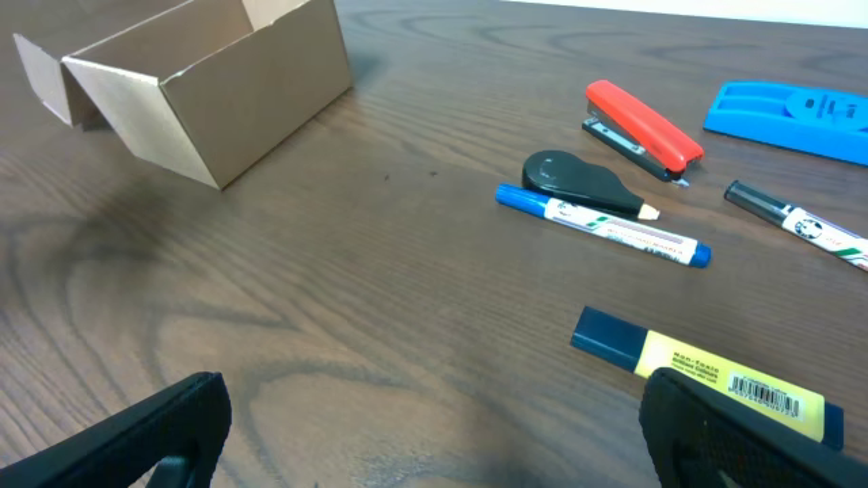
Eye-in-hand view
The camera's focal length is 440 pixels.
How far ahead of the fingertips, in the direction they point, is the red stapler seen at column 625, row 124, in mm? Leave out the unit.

263

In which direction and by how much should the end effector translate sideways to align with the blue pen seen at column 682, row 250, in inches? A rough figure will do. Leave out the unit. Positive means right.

6

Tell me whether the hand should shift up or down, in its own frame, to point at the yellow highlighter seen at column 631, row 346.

down

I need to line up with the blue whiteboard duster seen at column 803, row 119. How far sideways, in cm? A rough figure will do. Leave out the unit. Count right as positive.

27

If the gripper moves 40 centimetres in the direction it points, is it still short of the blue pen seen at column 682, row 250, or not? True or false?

false

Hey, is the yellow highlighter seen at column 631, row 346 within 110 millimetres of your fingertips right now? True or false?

false

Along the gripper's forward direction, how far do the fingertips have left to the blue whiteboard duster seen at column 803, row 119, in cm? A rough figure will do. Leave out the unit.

25

